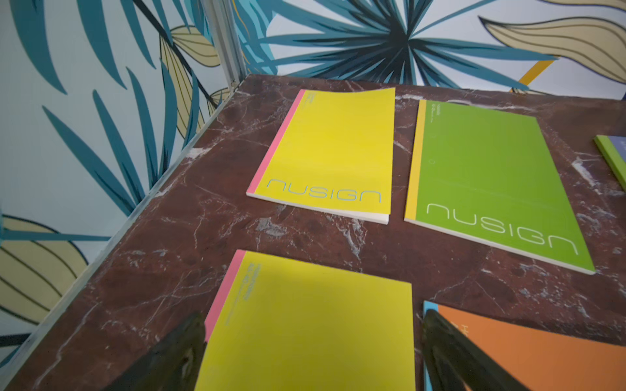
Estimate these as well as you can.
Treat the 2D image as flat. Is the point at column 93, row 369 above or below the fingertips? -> below
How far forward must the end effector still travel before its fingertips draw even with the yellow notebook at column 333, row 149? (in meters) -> 0.203
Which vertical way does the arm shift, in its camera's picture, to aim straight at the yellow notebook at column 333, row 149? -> up
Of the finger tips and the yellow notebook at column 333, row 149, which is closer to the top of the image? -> the yellow notebook at column 333, row 149
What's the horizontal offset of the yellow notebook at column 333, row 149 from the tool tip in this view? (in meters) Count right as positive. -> 0.026
